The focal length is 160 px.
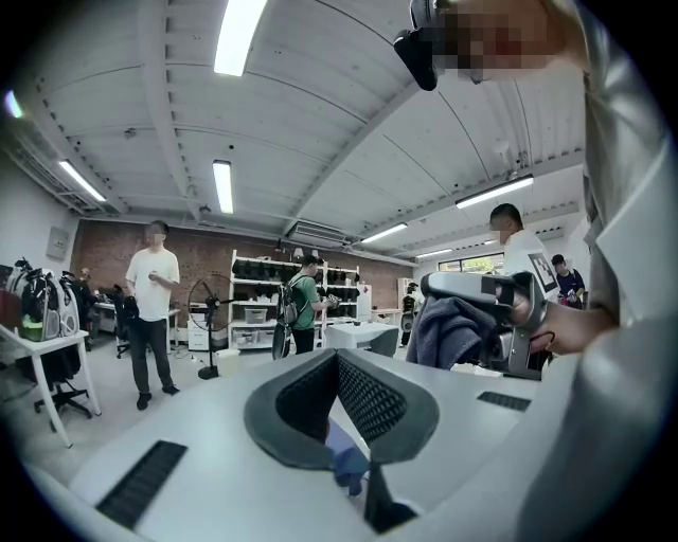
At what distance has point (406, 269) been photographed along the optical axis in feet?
21.029

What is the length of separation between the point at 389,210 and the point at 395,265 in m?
3.497

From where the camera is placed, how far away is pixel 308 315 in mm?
1689

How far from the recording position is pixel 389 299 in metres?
5.720

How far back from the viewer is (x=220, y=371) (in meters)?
1.645

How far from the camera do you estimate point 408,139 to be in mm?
1420

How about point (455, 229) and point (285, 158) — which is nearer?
point (285, 158)

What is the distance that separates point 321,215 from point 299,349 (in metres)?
2.788

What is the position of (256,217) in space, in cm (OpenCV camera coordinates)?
(-182.7, -127.6, 342.1)

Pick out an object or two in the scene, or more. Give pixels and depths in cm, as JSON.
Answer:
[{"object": "cloth", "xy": [449, 331], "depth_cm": 14.7}]

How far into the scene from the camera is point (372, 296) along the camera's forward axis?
5.303 meters

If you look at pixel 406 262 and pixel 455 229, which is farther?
pixel 406 262

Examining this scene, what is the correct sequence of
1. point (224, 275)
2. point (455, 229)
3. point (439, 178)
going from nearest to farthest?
point (439, 178), point (224, 275), point (455, 229)

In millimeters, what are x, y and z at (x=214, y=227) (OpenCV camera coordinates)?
(-2768, -1038, 3107)

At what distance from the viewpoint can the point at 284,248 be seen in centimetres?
356.5

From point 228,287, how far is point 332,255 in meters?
2.829

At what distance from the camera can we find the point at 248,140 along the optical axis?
4.654 ft

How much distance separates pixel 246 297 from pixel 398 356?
10.907 feet
